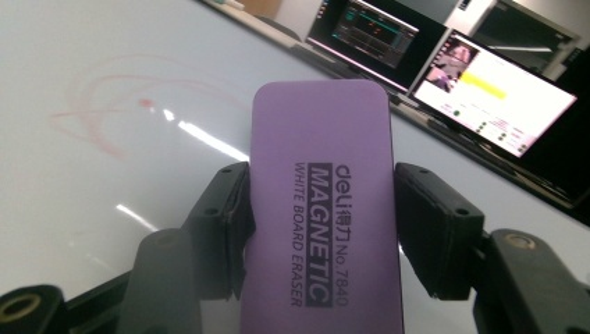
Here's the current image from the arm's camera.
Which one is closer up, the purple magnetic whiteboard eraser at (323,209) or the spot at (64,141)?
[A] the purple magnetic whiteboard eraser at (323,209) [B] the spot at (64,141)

[A]

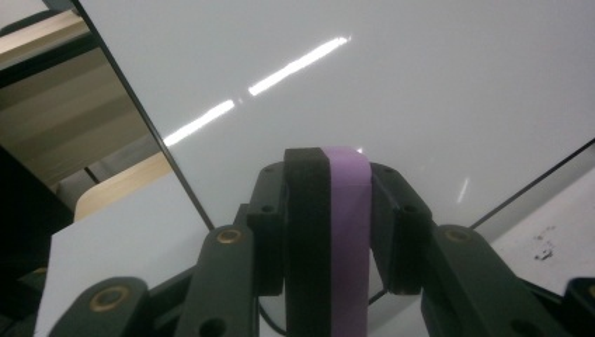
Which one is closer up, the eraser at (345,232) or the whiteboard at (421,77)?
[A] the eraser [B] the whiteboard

[A]

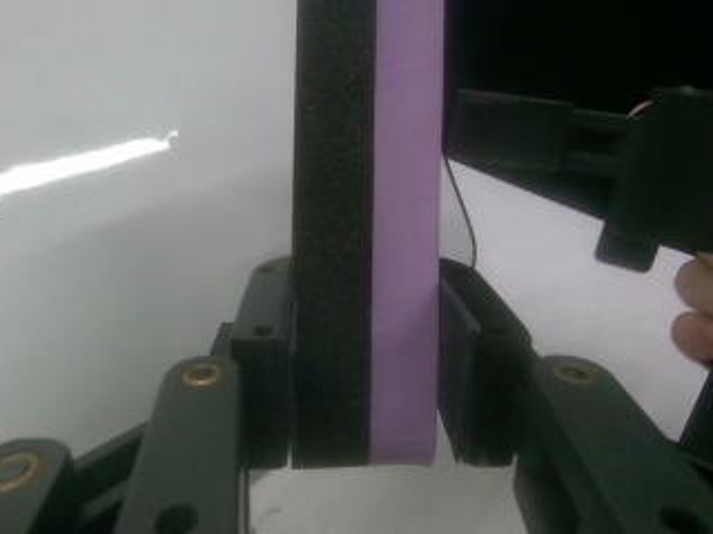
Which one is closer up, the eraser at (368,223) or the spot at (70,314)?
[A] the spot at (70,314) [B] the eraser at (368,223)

[B]

